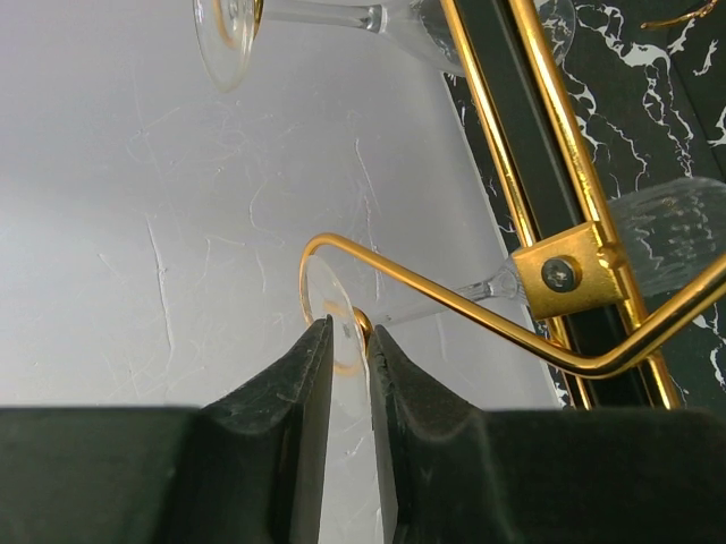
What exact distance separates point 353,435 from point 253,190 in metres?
0.23

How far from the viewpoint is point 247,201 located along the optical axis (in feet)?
1.27

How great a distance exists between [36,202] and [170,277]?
4.14 inches

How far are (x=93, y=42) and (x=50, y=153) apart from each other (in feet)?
0.34

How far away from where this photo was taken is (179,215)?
358mm

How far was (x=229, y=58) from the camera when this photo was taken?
0.653 feet

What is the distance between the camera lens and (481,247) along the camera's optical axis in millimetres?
479

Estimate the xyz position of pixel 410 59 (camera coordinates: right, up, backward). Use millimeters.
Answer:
(62, 243, -497)

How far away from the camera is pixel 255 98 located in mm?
407

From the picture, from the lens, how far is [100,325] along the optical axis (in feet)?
1.05

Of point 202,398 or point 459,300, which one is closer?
point 459,300

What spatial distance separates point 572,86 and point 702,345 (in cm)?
22.2

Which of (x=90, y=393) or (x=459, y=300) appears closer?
(x=459, y=300)

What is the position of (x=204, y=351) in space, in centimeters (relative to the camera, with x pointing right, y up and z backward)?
(-11.8, -6.0, -34.8)

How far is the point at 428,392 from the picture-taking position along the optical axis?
0.09 metres

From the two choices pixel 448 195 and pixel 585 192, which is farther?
pixel 448 195

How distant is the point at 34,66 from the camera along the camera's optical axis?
1.088ft
